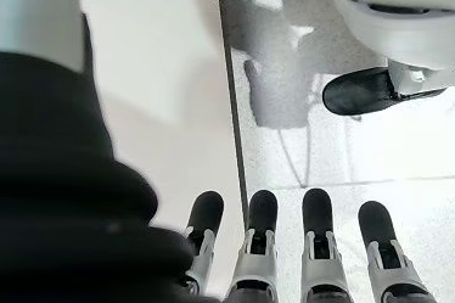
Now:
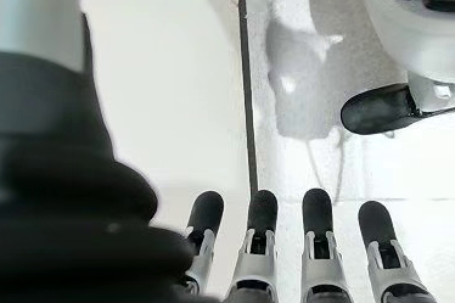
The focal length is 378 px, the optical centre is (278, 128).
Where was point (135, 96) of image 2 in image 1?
[127, 93]
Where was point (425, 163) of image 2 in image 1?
[405, 146]
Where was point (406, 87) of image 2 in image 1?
[386, 70]
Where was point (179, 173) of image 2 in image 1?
[170, 169]
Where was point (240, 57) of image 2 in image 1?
[222, 49]
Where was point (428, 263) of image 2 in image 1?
[413, 239]
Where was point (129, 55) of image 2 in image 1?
[118, 52]
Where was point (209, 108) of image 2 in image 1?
[197, 102]
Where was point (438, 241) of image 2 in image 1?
[419, 219]
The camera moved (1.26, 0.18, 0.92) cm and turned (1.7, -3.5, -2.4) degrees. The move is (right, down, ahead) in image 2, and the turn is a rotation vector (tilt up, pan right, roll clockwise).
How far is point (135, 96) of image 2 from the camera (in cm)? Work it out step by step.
Same point in image 1: (127, 93)
Lens distortion: small
Corrected for the turn = (127, 93) rotated by (-1.7, 3.5, 2.4) degrees = (155, 99)
Disparity in x = 155 - 135 = 20 px
Pixels from centre = 155 - 278 = -123 px
Depth = (focal length * move right - pixels from centre * move ahead) / disparity = (378 * 1.26 - (-123) * 0.92) / 20 = (476.28 - (-113.16)) / 20 = 589.44 / 20 = 29.5 cm
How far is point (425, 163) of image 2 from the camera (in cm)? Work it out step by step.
Same point in image 1: (405, 146)
Lens distortion: small
Corrected for the turn = (405, 146) rotated by (-1.7, 3.5, 2.4) degrees = (430, 164)
Disparity in x = 430 - 425 = 5 px, too small to triangulate
Depth ~ 56.1 cm
